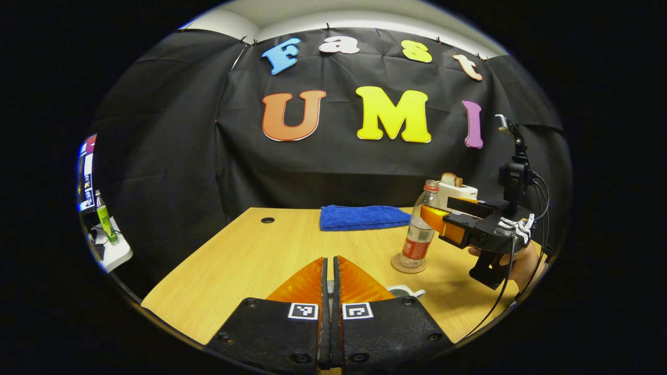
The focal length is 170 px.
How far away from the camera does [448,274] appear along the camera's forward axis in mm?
265

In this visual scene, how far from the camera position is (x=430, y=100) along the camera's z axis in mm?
587

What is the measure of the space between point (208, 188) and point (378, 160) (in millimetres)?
812

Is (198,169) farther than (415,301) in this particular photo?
Yes

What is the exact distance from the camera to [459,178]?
1.739 feet

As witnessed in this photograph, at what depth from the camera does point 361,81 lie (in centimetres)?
62.1

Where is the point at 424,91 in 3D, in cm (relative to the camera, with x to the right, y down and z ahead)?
(45.6, -55.8, 58.2)

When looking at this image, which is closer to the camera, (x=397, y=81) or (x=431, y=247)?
(x=431, y=247)

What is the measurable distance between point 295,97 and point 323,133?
0.861ft

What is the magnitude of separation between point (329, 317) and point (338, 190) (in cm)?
66.6

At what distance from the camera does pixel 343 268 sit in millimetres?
121

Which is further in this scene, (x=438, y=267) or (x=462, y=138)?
(x=462, y=138)

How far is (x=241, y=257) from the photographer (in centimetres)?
34.5

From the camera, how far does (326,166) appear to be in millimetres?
706

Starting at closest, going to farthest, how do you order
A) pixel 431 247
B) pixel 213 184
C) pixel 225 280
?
pixel 225 280, pixel 431 247, pixel 213 184

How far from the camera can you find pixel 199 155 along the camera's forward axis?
0.590 metres

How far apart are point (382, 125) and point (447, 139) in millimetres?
332

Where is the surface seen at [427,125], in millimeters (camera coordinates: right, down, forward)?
(442, -347, 620)

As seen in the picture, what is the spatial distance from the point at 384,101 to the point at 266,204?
79.1 cm

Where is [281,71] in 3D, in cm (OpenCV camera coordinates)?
(-27.0, -74.1, 64.6)

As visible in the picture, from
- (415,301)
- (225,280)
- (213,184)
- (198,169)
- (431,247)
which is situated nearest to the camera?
(415,301)

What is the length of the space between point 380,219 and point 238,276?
47.7 centimetres

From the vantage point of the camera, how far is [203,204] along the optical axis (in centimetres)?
63.0
